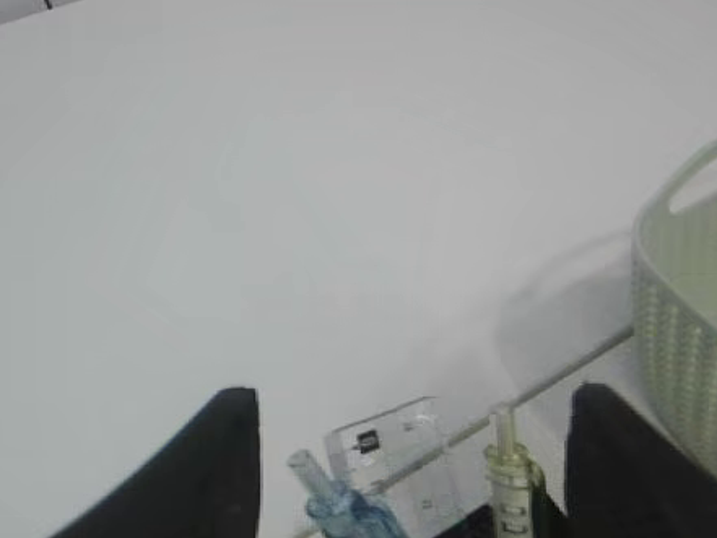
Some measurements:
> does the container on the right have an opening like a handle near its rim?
yes, it does
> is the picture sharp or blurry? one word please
blurry
> What's the spatial distance between the spot at (506, 529) and the ruler near (392, 451)?
3.4 cm
> The spot at (550, 187) or the spot at (506, 529): which one is farther away from the camera?
the spot at (550, 187)
> Report the depth value at the spot at (358, 470).
18.9 cm
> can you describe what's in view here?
most of the view is a plain pale surface, with a light green woven-look basket on the right. near the bottom there's a bluish translucent item with a tube-like tip, a yellowish one with a similar tip, and a clear flat piece of plastic. dark gripper fingers poke in from the bottom left and right.
> What is the depth value of the ruler near (392, 451)?
19.1 cm
